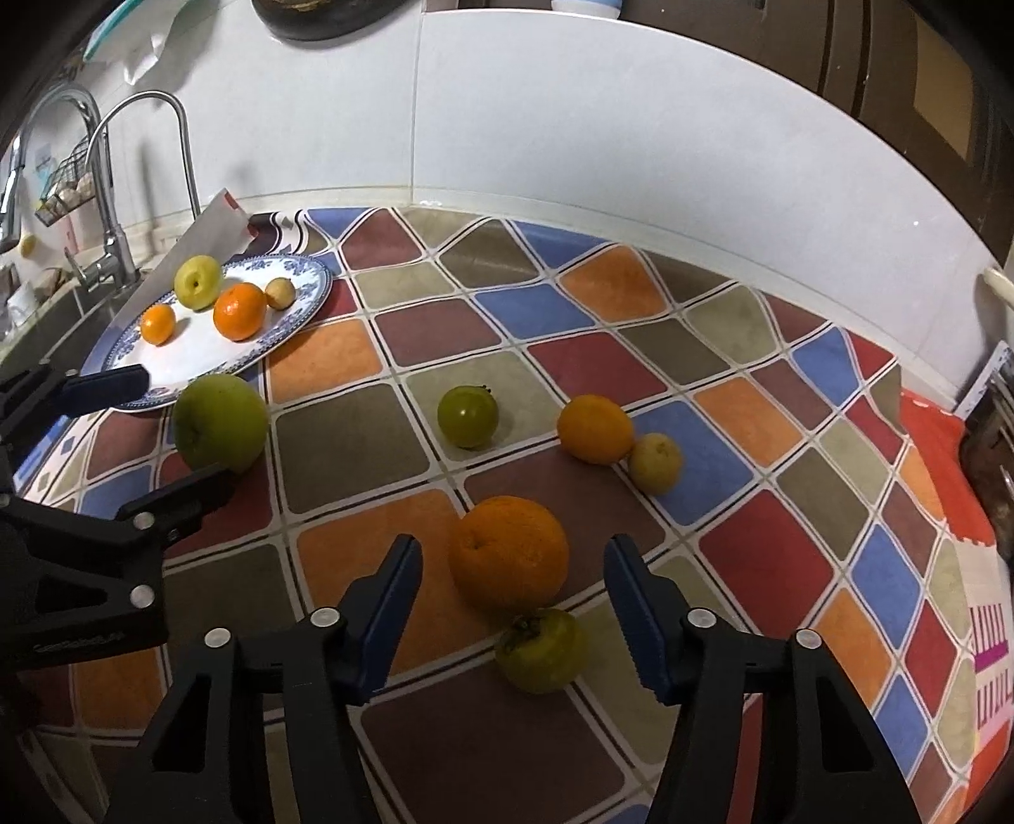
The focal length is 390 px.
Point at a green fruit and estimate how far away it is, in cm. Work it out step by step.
Pixel: (467, 416)
Endpoints: (468, 385), (468, 450)
Span in the image = 450 - 385 = 65 px
True span: about 3.0 cm
Depth = focal length * true span / span in the image = 390 * 3.0 / 65 = 18.0 cm
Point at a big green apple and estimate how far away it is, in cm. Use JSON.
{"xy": [220, 421], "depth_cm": 12.9}
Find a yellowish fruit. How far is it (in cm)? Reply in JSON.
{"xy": [656, 462], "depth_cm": 15.8}
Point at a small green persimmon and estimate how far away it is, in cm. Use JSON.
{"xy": [542, 650], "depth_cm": 10.3}
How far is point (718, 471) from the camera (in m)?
0.19
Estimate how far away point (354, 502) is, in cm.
15.5
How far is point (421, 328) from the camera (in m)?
0.24
